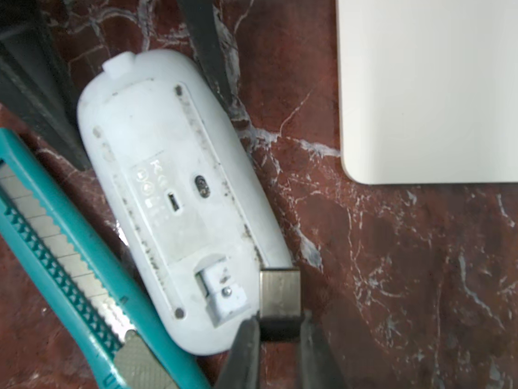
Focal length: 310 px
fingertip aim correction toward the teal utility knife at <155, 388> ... 4.7 centimeters to the left; 3.7 centimeters down
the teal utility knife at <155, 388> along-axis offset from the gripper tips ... 0.6 centimeters
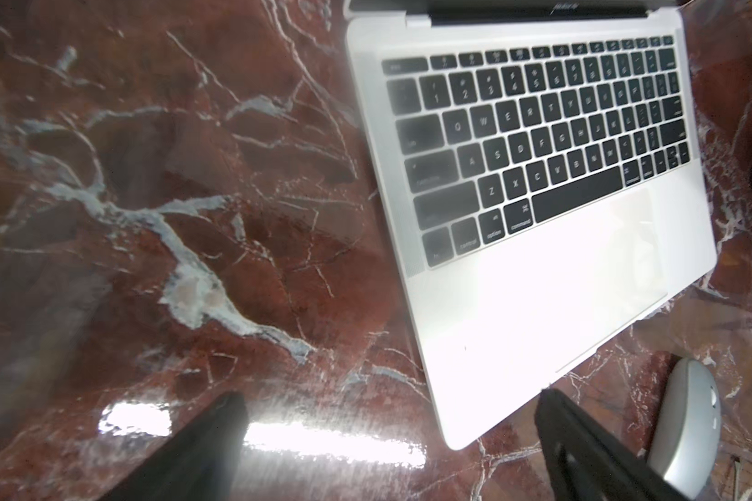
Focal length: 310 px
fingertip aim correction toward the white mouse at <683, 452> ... 22.6 centimeters to the right; 16.3 centimeters down
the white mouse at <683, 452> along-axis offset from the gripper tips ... 7.4 centimeters
